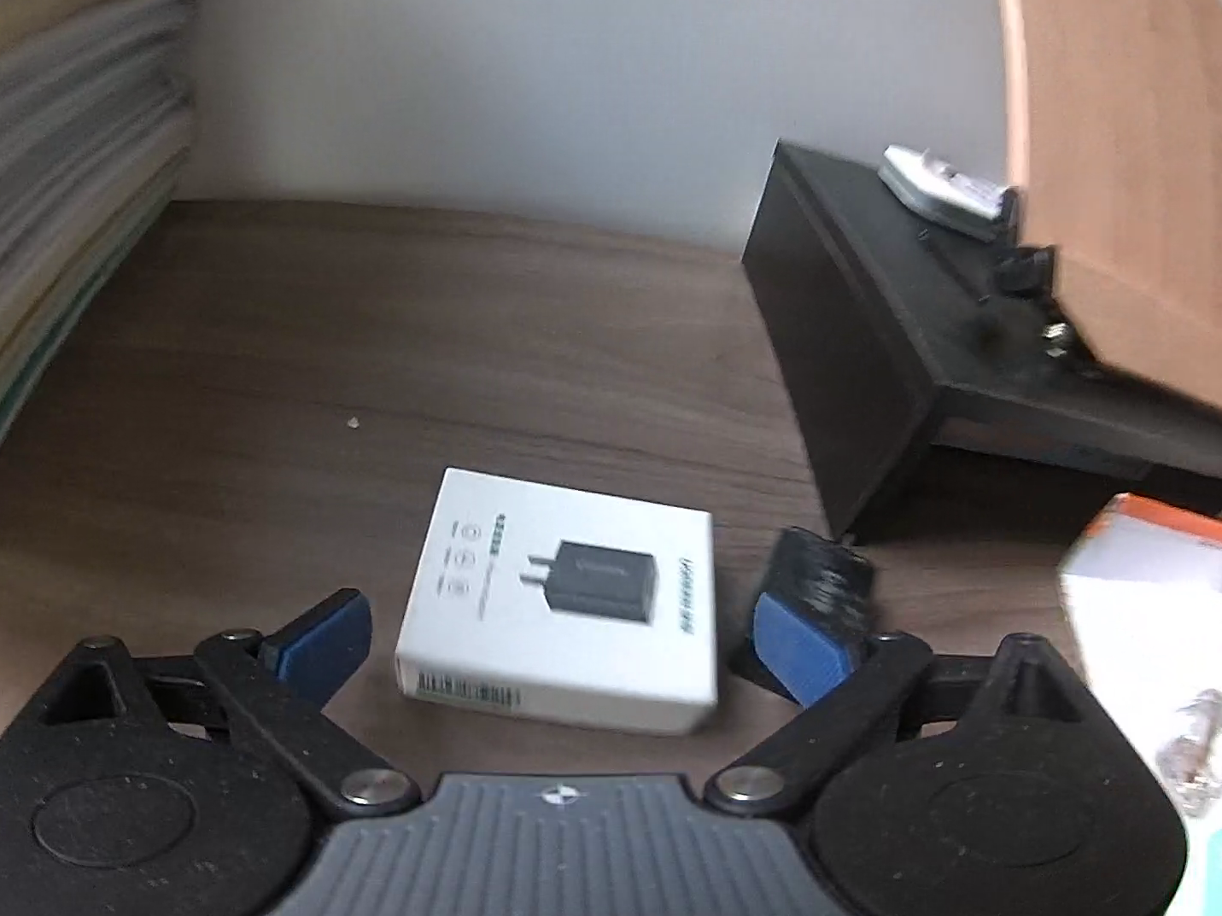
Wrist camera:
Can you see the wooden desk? Yes.
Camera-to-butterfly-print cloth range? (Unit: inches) Not found.
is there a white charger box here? Yes.
